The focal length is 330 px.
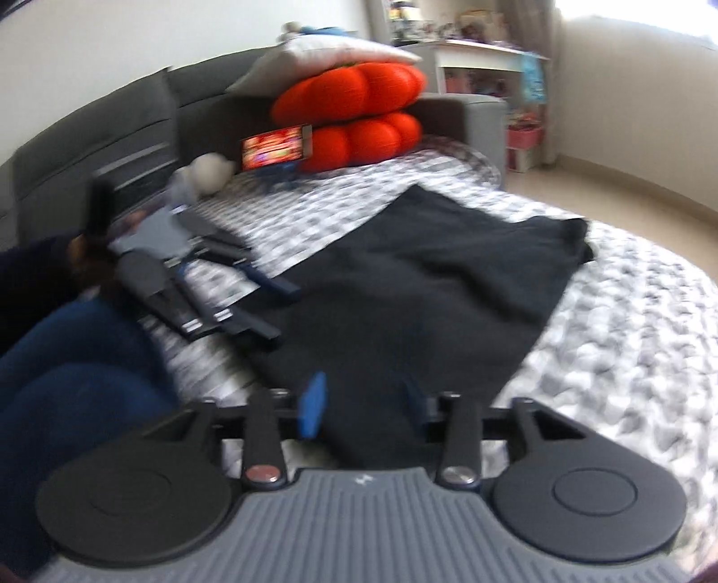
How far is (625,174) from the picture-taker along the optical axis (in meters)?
1.447

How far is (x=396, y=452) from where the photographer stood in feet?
0.553

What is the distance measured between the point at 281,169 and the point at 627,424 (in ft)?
2.227

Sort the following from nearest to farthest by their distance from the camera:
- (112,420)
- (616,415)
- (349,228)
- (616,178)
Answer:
(112,420), (616,415), (349,228), (616,178)

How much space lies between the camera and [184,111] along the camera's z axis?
78.0 cm

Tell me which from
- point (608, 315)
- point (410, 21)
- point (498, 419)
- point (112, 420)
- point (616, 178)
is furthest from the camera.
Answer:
point (616, 178)

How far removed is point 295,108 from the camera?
2.115ft

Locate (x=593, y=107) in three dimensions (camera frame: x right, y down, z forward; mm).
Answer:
(1411, -1151, 1402)

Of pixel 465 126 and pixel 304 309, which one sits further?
pixel 465 126

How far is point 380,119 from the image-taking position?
68.6 centimetres

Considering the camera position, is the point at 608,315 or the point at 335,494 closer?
the point at 335,494

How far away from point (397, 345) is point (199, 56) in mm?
1225

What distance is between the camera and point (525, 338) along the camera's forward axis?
218mm

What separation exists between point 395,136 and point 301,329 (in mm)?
578

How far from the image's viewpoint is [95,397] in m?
0.111

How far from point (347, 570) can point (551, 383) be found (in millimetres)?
205

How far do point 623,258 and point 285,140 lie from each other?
628 millimetres

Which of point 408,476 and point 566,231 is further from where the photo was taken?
point 566,231

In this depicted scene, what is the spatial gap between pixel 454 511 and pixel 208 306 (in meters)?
0.229

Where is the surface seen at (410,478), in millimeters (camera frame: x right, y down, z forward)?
(9, 33, 54)

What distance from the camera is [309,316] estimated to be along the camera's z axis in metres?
0.277

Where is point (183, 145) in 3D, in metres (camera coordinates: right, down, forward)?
(-0.514, -0.445, 0.801)

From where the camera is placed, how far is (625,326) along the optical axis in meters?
0.212
